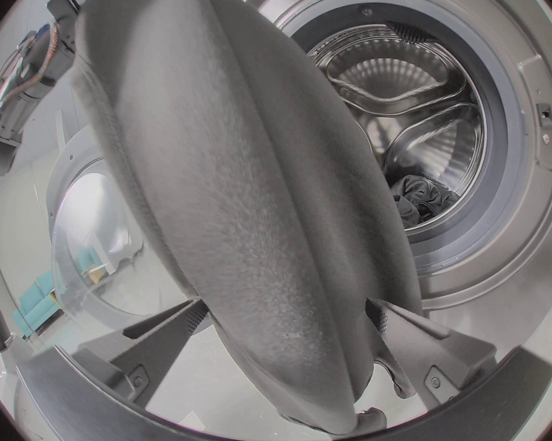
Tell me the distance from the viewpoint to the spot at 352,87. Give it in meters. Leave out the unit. 0.315
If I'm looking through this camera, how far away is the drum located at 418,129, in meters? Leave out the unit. 0.270
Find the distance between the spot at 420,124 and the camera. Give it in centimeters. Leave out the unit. 26.3
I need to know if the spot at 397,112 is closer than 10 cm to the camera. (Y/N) N
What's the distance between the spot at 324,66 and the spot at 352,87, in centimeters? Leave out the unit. 8.8
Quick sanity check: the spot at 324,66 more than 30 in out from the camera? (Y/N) N
